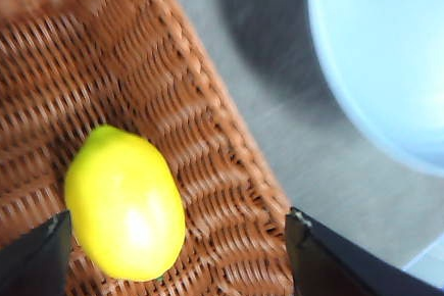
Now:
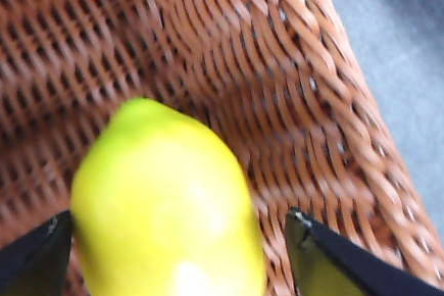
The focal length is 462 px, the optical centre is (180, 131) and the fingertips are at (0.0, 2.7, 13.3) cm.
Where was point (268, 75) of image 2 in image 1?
[185, 112]
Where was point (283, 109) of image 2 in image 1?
[195, 132]
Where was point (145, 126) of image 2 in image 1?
[108, 136]
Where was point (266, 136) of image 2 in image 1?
[187, 149]
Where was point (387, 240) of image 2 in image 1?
[258, 201]
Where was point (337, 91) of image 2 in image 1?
[222, 116]
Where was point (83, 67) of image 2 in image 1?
[71, 115]
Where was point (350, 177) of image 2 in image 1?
[235, 167]
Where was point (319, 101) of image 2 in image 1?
[214, 124]
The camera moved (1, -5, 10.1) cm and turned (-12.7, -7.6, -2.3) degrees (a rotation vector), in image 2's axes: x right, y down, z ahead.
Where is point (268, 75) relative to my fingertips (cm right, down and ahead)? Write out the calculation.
Same point in image 1: (185, 112)
Lens distortion: small
Without the rotation = (185, 112) rotated by (12.7, 7.6, 2.3) degrees = (251, 7)
Parallax in y = 7 - 75 = -68 px
Pixels from centre = 7 - 131 = -124 px
Depth = (focal length * move down - pixels from centre * move ahead) / parallax = (462 * (-5) - (-124) * 10.1) / (-68) = (-2310 - (-1252.4)) / (-68) = -1057.6 / (-68) = 15.6 cm
Right of the camera = (x - centre x) * depth / focal length = (268 - 180) * 15.6 / 462 = 3.0 cm
Down from the camera = (y - centre y) * depth / focal length = (75 - 131) * 15.6 / 462 = -1.9 cm
Offset = (right, down, depth) - fingertips = (3.0, -1.9, 15.6) - (0.0, 2.7, 13.3) = (3.0, -4.6, 2.3) cm
Is that point where the fingertips would close? no
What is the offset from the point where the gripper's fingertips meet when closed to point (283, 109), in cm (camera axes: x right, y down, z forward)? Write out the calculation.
Same point in image 1: (195, 132)
Lens distortion: small
Without the rotation = (195, 132) rotated by (12.7, 7.6, 2.3) degrees = (260, 29)
Parallax in y = 29 - 109 = -80 px
Pixels from centre = 29 - 131 = -102 px
Depth = (focal length * move down - pixels from centre * move ahead) / parallax = (462 * (-5) - (-102) * 10.1) / (-80) = (-2310 - (-1030.2)) / (-80) = -1279.8 / (-80) = 16.0 cm
Right of the camera = (x - centre x) * depth / focal length = (283 - 180) * 16.0 / 462 = 3.6 cm
Down from the camera = (y - centre y) * depth / focal length = (109 - 131) * 16.0 / 462 = -0.8 cm
Offset = (right, down, depth) - fingertips = (3.6, -0.8, 16.0) - (0.0, 2.7, 13.3) = (3.6, -3.5, 2.7) cm
Is that point where the fingertips would close? no
